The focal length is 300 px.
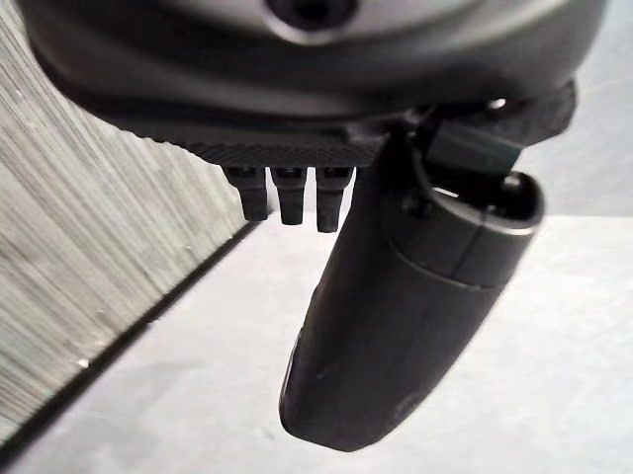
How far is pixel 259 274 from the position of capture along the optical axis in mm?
671

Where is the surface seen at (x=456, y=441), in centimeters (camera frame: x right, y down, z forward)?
(15.7, 22.1, 34.1)

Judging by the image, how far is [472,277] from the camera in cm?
5.5

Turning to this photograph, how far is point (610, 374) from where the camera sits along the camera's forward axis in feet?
1.174

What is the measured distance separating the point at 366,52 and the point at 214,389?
52.2 centimetres

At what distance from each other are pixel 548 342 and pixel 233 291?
1.803 feet

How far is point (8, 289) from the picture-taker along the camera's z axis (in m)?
0.481

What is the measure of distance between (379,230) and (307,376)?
0.053 meters

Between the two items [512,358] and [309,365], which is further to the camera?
[512,358]

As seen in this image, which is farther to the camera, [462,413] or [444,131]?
[462,413]

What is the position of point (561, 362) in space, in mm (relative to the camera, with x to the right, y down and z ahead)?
(312, 148, 383)

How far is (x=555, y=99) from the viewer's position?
0.159 feet

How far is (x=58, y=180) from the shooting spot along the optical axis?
1.693 feet

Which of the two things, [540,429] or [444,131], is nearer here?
[444,131]

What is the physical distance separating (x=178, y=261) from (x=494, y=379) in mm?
688

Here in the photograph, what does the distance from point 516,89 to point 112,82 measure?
0.064m

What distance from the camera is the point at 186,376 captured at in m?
0.500

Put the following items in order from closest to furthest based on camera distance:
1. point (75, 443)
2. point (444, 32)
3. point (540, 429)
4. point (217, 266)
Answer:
1. point (444, 32)
2. point (540, 429)
3. point (75, 443)
4. point (217, 266)

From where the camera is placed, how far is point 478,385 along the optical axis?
0.383 meters

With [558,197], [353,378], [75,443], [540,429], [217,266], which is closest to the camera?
[353,378]

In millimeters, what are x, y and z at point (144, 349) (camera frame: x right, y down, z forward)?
(-333, 195, 575)

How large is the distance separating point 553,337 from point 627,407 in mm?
104

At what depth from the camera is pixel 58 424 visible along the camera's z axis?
1.600 feet
